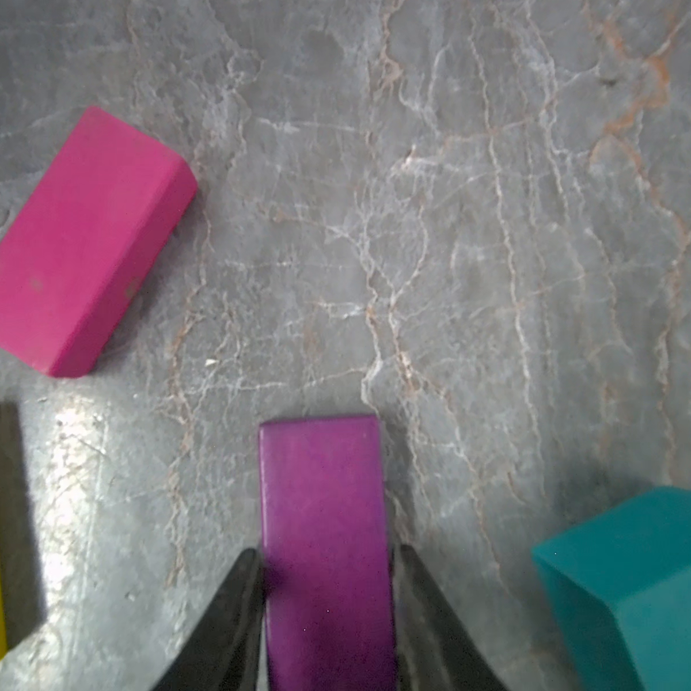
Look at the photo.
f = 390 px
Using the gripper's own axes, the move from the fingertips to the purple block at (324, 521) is 0.1 cm left, 1.4 cm up and 0.0 cm back.
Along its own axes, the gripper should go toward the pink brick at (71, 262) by 6.3 cm left and 6.2 cm up.
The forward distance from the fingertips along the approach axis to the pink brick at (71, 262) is 2.9 cm.
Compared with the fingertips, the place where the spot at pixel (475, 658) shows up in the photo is lower.
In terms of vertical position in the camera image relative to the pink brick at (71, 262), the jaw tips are further down.
